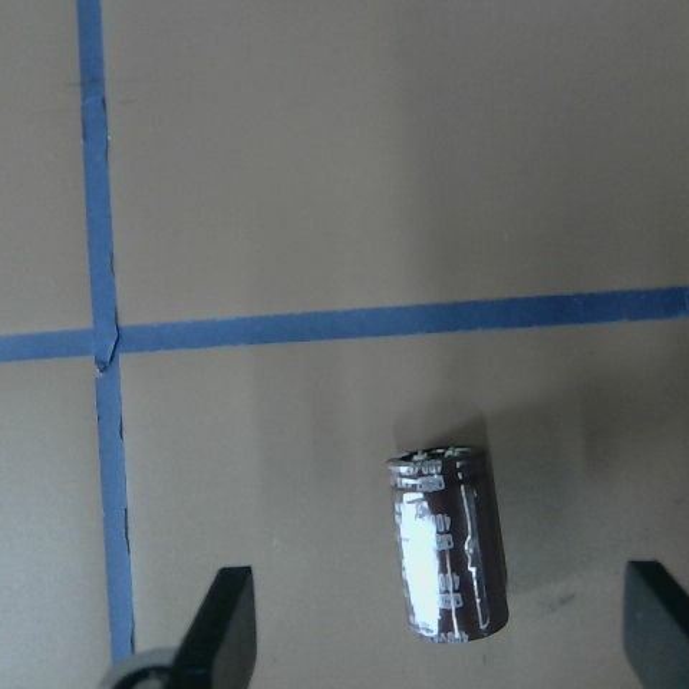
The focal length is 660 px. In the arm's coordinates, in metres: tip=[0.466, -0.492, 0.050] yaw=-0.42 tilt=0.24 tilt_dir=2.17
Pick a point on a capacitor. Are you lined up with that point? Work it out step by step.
Capacitor: pixel (447, 520)
Where the gripper would land: (444, 557)
Gap right in the picture ≈ 0.001 m
Gap up in the picture ≈ 0.010 m
Picture right, in the arm's axes = (cos(yaw), sin(yaw)) = (cos(-0.42), sin(-0.42)) = (0.913, -0.408)
Picture up, in the arm's axes = (-sin(yaw), cos(yaw)) = (0.408, 0.913)
Move = gap right * picture right + gap up * picture up = 0.001 * (0.913, -0.408) + 0.010 * (0.408, 0.913) = (0.005, 0.009) m
Goal = tip + move = (0.466, -0.492) + (0.005, 0.009) = (0.471, -0.483) m
Length of the move = sqrt(0.005^2 + 0.009^2) = 0.010 m
Lined up (within 0.02 m)? 0.010 < 0.02, so yes
